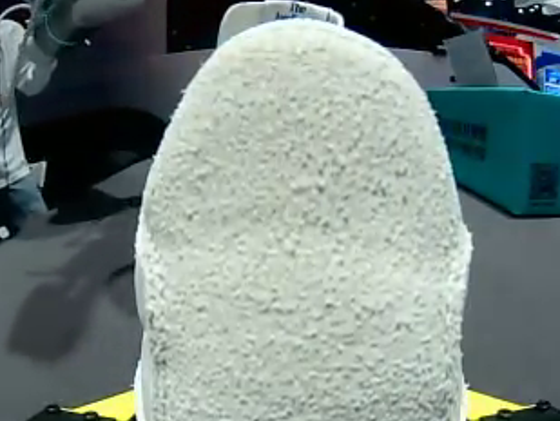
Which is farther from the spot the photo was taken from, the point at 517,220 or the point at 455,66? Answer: the point at 455,66
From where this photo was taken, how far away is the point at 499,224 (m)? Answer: 0.347m
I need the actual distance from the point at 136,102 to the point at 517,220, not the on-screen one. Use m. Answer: 2.676m
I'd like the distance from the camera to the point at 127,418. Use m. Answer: 0.081m
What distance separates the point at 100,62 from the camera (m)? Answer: 2.488m
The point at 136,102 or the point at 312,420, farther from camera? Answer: the point at 136,102
